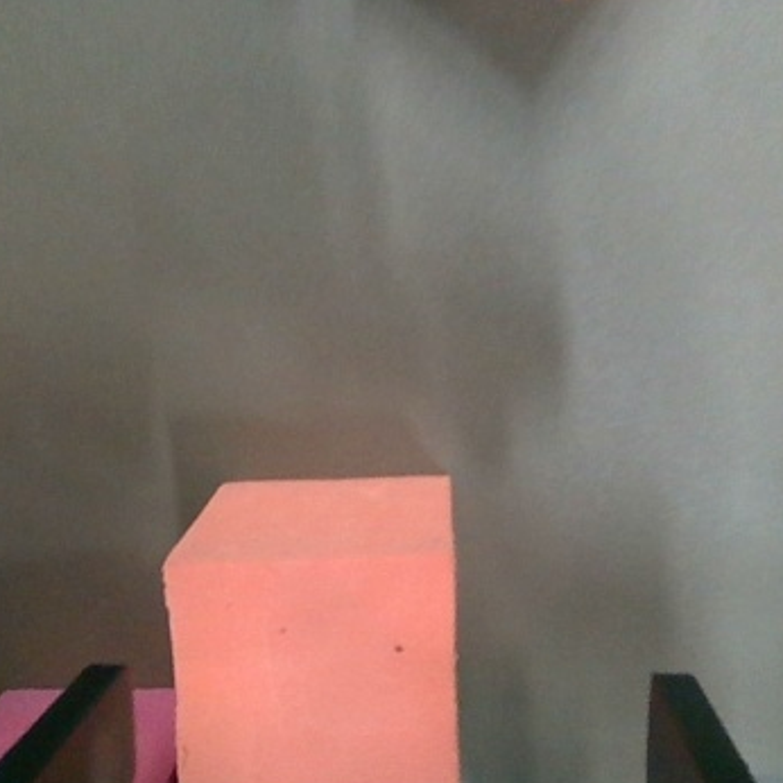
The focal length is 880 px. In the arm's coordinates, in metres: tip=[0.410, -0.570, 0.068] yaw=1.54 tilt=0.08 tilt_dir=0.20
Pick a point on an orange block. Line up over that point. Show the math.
Orange block: pixel (320, 637)
Going straight down, the gripper lands at: (397, 671)
Error right in the picture ≈ -0.016 m
Error up in the picture ≈ 0.009 m
Picture right, in the arm's axes = (cos(yaw), sin(yaw)) = (cos(1.54), sin(1.54)) = (0.031, 1.000)
Picture up, in the arm's axes = (-sin(yaw), cos(yaw)) = (-1.000, 0.031)
Move = error right * picture right + error up * picture up = -0.016 * (0.031, 1.000) + 0.009 * (-1.000, 0.031) = (-0.009, -0.016) m
New position = tip + move = (0.410, -0.570) + (-0.009, -0.016) = (0.401, -0.586) m
Length of the move = sqrt((-0.009)^2 + (-0.016)^2) = 0.018 m
Lined up to begin with (within 0.02 m)? 0.018 < 0.02, so yes
